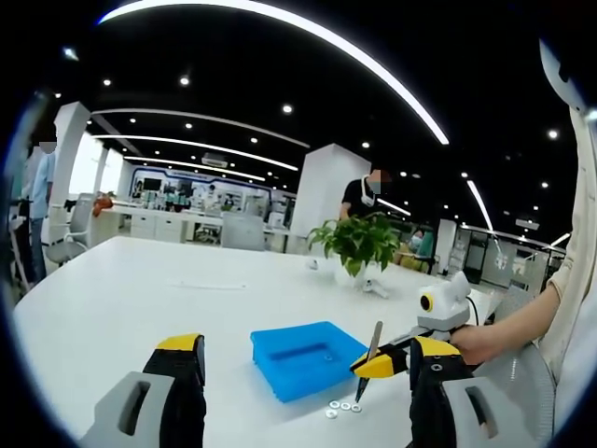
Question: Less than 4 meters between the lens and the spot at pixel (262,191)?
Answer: no

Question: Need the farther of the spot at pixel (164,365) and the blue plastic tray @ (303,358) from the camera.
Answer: blue plastic tray @ (303,358)

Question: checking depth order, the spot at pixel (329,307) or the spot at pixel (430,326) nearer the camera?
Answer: spot at pixel (430,326)

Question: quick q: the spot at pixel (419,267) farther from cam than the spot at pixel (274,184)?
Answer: no

